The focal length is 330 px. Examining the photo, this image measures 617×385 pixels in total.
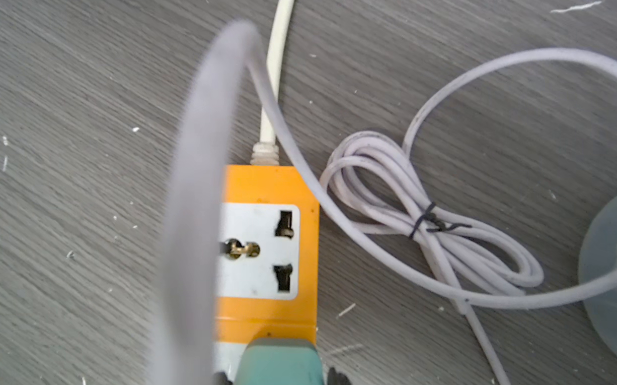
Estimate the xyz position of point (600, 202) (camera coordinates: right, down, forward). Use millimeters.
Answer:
(130, 5, 158)

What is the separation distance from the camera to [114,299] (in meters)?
0.152

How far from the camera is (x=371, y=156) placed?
0.149 m

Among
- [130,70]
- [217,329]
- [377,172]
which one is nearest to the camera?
[217,329]

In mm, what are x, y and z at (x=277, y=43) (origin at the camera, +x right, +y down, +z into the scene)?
(-15, -66, 160)

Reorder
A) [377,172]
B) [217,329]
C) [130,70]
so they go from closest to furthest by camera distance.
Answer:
1. [217,329]
2. [377,172]
3. [130,70]

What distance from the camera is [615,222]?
0.156 meters

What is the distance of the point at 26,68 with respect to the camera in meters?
0.163

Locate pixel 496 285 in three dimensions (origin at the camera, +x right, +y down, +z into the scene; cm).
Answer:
(7.8, 3.7, 14.4)

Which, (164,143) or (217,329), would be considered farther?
(164,143)

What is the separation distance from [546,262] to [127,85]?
212mm

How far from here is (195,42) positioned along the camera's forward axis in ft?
0.541

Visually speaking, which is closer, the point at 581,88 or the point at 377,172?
the point at 377,172

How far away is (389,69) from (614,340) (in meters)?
0.146

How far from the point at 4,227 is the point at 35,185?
25 mm

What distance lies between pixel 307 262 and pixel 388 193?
5.4cm

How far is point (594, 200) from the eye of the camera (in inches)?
6.22

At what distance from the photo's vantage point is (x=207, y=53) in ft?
0.532

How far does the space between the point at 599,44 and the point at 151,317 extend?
0.240 m

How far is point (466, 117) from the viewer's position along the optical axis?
162 mm

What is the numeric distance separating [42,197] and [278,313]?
0.131m

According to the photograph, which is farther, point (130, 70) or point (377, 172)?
point (130, 70)

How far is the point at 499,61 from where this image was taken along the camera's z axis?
0.153 meters
